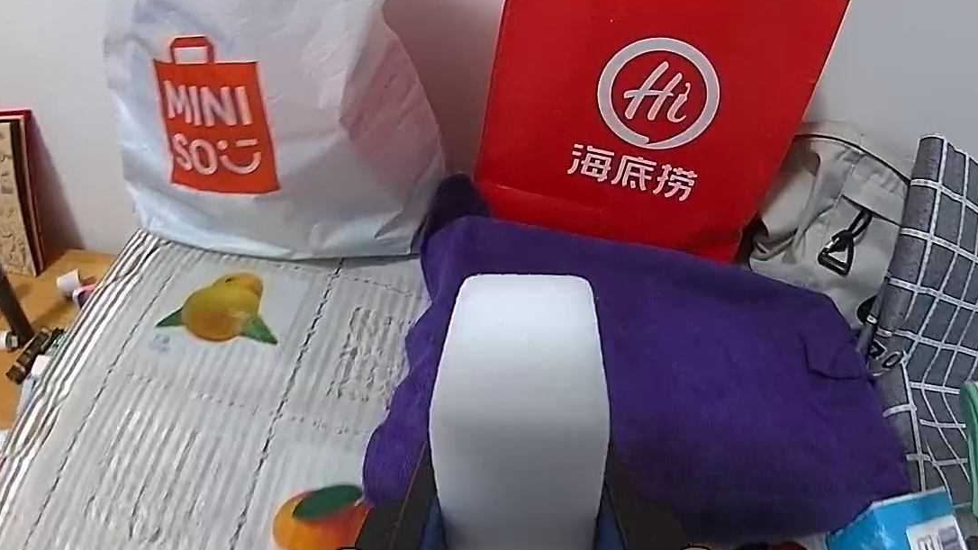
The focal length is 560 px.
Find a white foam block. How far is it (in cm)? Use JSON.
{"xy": [520, 392], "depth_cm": 9.0}
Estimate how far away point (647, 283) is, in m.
0.419
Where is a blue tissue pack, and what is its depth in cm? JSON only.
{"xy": [905, 547], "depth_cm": 24.9}
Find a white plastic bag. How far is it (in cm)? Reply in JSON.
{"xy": [275, 121], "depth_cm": 27.1}
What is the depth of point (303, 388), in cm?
31.6
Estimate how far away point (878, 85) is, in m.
0.436
